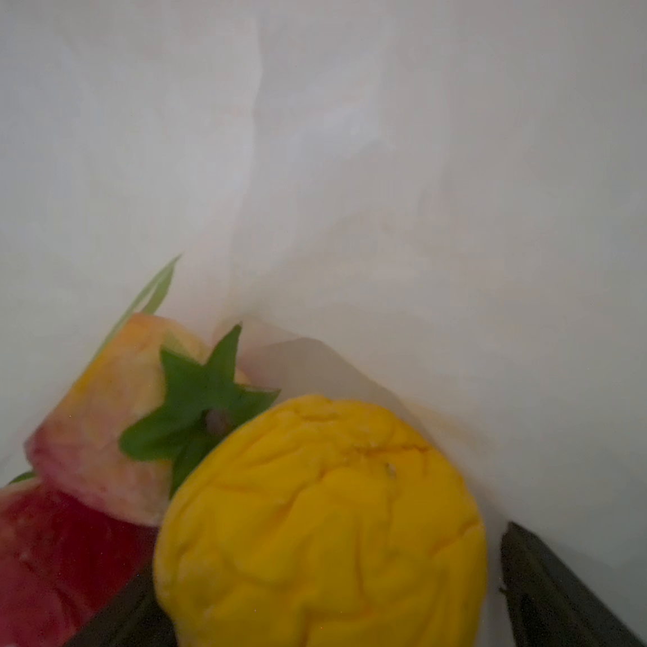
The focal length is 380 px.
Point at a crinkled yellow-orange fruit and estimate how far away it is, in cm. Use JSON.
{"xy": [321, 569], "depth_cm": 6.5}
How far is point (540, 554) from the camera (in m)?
0.08
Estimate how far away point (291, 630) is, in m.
0.06
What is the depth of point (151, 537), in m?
0.09
